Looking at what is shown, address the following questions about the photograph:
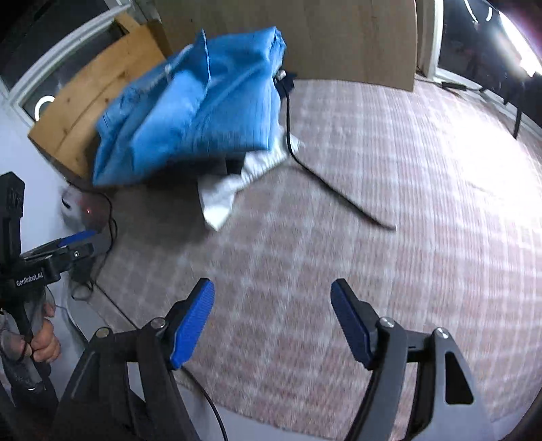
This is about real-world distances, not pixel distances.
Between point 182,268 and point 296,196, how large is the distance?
16.8cm

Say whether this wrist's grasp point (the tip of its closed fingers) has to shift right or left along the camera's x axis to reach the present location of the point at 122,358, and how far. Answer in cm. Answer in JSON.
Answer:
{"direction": "left", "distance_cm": 6.0}

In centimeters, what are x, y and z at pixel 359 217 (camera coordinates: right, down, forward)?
(9.7, -1.1, 21.6)

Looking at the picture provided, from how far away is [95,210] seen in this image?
32.8 cm

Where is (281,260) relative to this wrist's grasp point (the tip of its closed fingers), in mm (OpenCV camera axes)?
(10, -1, 89)

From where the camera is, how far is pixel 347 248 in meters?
0.21

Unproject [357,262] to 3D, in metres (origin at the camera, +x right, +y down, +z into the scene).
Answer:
(0.088, 0.036, 0.198)

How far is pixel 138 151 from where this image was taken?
15.0cm

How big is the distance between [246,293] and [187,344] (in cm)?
14.4

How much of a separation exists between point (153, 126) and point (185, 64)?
9.7cm

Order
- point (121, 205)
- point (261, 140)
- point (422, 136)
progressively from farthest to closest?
1. point (121, 205)
2. point (422, 136)
3. point (261, 140)

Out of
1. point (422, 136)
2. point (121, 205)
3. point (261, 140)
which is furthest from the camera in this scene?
point (121, 205)

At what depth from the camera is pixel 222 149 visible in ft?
0.55

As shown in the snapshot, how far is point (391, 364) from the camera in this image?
4.8 centimetres

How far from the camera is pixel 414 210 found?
20.2 cm

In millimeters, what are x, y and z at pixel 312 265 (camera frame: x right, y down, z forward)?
(42, 39, 208)

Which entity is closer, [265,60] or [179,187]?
[265,60]

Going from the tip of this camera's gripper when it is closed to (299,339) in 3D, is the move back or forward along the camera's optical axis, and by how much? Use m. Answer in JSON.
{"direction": "forward", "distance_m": 0.051}

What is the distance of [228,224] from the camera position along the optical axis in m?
0.25

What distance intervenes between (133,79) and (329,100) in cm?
44.8

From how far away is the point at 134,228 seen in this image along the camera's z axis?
0.977 feet

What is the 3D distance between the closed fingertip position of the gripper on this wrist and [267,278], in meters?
0.09

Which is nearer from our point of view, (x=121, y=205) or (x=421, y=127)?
(x=421, y=127)

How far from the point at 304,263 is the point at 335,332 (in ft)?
0.26

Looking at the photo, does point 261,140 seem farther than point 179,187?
No

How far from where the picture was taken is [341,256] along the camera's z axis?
0.20 metres

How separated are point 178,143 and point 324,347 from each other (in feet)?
0.78
